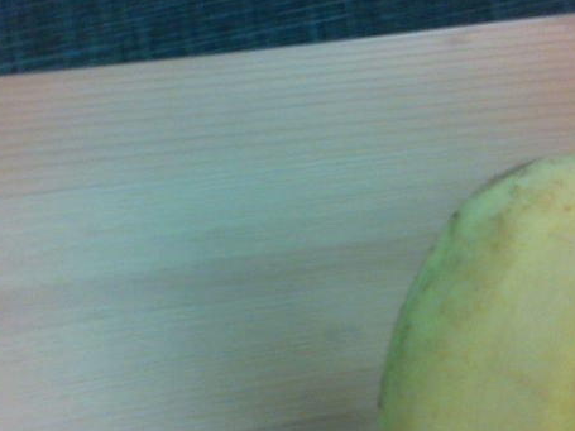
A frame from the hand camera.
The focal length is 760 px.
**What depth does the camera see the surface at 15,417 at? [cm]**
24.4

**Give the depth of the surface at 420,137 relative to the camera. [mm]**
260

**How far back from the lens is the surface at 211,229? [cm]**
25.3

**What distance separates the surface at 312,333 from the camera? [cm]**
25.3

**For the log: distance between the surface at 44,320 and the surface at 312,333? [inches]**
3.4

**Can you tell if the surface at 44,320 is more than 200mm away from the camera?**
Yes.

